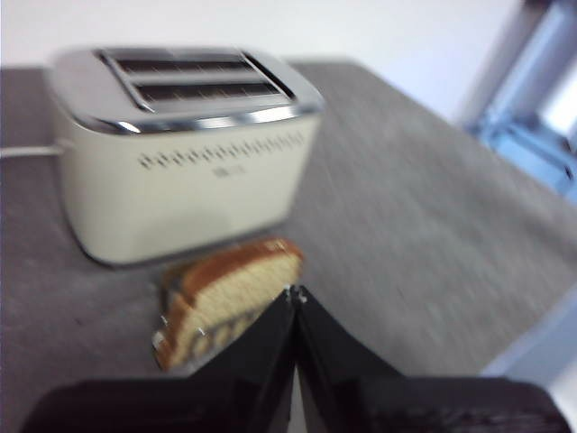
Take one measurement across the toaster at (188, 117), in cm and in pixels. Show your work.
Physical span ≈ 21.2 cm
Edge pixels: (180, 48), (204, 245)
Apparent span = √((204 − 180)² + (245 − 48)²) = 198 px
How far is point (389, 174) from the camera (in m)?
0.710
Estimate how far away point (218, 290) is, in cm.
29.4
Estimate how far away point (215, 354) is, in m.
0.385
